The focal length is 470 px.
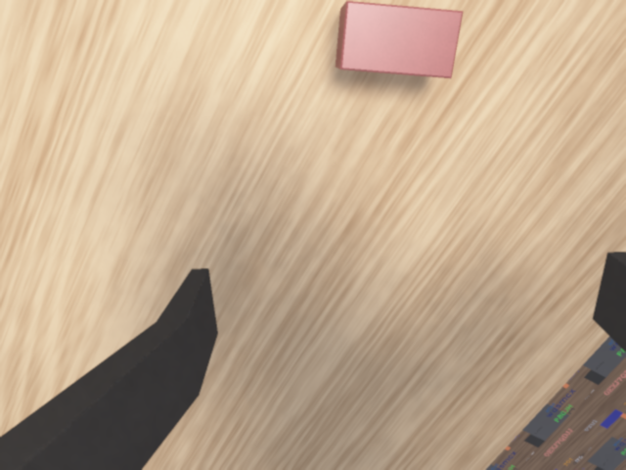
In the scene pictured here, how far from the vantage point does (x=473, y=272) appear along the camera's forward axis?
0.254m

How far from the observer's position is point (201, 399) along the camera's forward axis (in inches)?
11.15

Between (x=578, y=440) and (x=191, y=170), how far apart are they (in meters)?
1.350

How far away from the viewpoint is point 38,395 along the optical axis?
0.280 m

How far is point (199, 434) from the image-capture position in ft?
0.960

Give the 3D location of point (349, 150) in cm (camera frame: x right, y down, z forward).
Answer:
(1.8, -4.1, 22.9)

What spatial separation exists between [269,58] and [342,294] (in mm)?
127

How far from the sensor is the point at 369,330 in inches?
10.50

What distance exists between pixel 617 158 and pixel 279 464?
26.4cm

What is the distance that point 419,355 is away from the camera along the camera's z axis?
0.274 metres

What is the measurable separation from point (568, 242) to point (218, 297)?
19.1 cm

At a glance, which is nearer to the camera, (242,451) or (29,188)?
(29,188)

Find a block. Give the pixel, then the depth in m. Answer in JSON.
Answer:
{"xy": [397, 39], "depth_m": 0.178}

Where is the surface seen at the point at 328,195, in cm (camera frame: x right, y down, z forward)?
(0.8, -2.0, 23.7)

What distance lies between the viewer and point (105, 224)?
0.792 feet

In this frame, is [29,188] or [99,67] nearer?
[99,67]

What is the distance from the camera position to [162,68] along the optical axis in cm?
21.4

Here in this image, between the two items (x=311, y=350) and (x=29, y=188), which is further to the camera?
(x=311, y=350)
